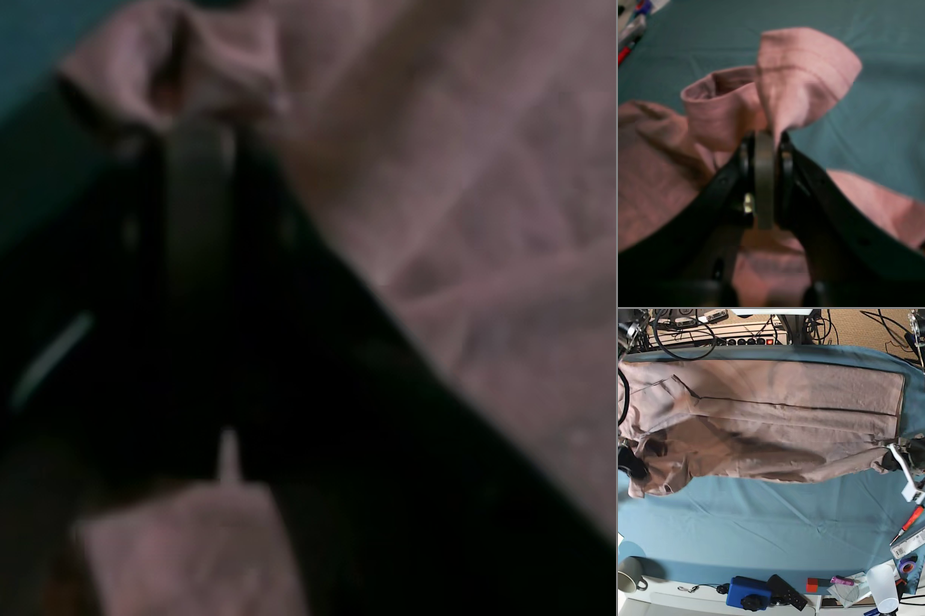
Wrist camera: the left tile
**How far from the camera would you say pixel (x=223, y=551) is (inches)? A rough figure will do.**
8

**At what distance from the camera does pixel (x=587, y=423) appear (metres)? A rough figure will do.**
0.22

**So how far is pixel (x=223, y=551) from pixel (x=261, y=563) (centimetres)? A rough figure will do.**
1

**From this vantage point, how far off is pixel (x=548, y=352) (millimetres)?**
216

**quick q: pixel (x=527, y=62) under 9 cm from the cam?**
Nope

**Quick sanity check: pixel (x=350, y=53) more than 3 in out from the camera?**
Yep

